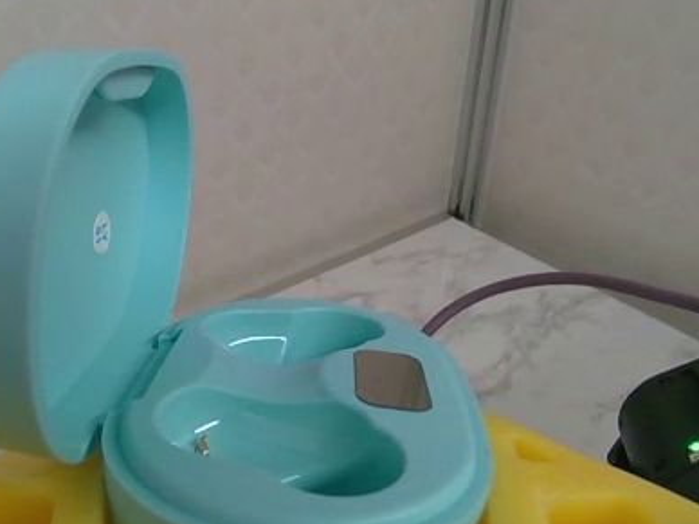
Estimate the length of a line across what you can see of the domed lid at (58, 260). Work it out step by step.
True size ≈ 3.6 cm
Opposite edges: (27, 451), (94, 51)
Size in pixels = √((94 - 27)² + (451 - 51)²) = 406 px
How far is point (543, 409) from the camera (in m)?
0.657
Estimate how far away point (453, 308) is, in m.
0.778
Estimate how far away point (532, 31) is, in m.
0.879
